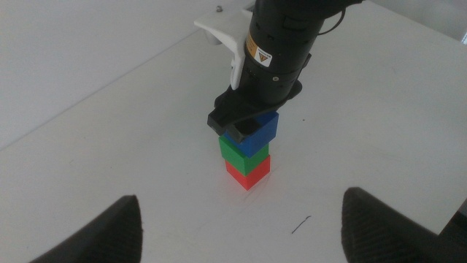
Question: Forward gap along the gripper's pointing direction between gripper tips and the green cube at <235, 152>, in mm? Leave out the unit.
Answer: 304

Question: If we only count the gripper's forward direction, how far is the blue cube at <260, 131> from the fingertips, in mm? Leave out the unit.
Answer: 278

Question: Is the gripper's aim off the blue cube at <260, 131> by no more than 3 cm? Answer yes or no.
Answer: No

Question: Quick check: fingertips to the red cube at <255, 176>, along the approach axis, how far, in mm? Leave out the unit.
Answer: 350

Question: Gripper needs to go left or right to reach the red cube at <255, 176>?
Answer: right

